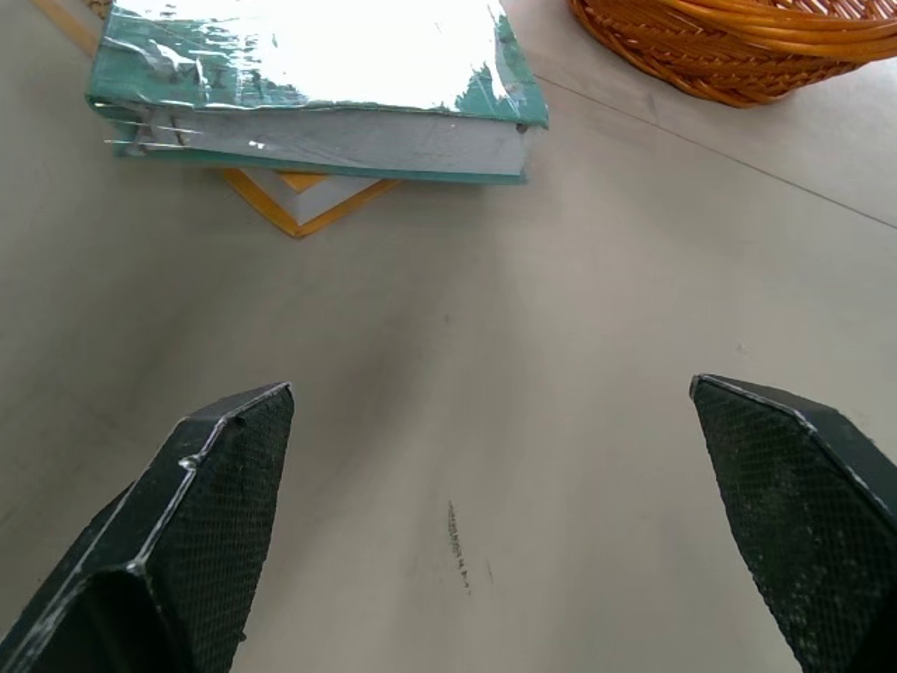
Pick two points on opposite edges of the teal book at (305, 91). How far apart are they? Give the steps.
Actual size: about 15.7 cm
Edge pixels: (88, 91), (540, 91)
Size in the image = 540 - 88 = 452 px
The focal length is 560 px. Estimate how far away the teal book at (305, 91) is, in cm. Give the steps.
Depth = focal length * actual size / size in the image = 560 * 15.7 / 452 = 19.5 cm
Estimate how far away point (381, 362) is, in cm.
19.2
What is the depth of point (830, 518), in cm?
6.5
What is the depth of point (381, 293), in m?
0.209
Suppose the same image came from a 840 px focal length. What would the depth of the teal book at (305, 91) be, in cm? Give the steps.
Depth = focal length * actual size / size in the image = 840 * 15.7 / 452 = 29.2 cm
